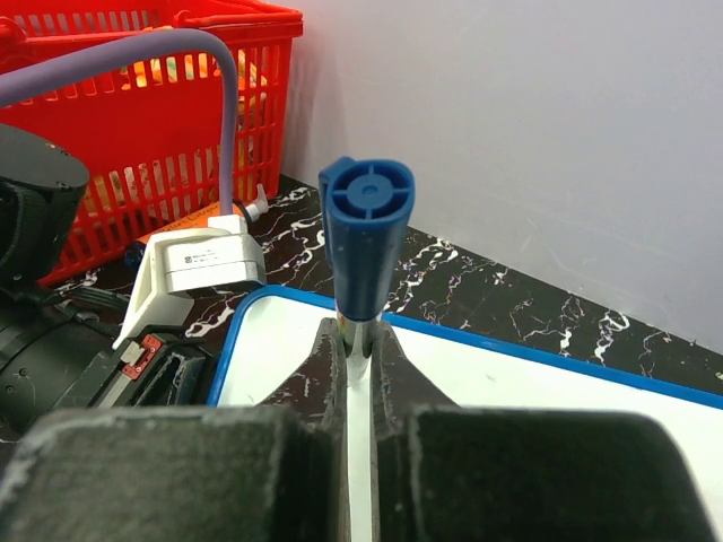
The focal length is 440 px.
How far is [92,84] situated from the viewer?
387 mm

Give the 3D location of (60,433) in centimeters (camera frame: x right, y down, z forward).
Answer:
(-2.3, 1.2, 3.4)

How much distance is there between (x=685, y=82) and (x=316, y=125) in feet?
1.399

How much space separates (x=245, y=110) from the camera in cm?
51.8

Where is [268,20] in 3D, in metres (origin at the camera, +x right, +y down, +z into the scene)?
(-0.104, -0.270, 0.465)

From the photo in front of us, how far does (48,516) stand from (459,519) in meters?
0.029

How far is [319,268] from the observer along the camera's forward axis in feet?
1.708

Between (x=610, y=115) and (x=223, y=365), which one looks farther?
(x=610, y=115)

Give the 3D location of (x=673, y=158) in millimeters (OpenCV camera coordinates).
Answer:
(278, -106, 395)

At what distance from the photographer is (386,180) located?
60 millimetres

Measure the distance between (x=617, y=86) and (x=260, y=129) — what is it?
1.275ft

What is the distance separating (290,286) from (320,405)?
0.419 metres

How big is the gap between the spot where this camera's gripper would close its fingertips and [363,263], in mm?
81

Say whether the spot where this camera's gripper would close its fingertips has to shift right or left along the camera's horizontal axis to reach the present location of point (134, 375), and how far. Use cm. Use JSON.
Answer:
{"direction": "left", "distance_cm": 9.8}

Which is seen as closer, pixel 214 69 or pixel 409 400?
pixel 409 400

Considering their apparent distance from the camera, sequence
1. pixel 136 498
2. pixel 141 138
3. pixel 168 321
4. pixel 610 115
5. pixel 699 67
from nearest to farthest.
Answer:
pixel 136 498 < pixel 168 321 < pixel 699 67 < pixel 610 115 < pixel 141 138

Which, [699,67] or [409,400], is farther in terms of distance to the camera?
[699,67]

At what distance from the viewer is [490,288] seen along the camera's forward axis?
0.513m

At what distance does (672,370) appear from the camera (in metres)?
0.428

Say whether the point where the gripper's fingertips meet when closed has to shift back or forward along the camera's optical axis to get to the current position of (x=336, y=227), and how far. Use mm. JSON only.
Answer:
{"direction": "back", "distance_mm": 86}

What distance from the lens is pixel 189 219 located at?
1.588 feet

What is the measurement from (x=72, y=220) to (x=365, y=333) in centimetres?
17.0

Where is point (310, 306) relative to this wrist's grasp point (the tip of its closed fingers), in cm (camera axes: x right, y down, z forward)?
(-2.7, -0.4, 7.6)

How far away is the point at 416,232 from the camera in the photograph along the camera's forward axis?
0.602 meters

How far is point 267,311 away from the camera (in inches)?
8.97

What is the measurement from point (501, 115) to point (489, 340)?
0.338 m

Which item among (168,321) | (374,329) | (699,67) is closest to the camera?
(374,329)
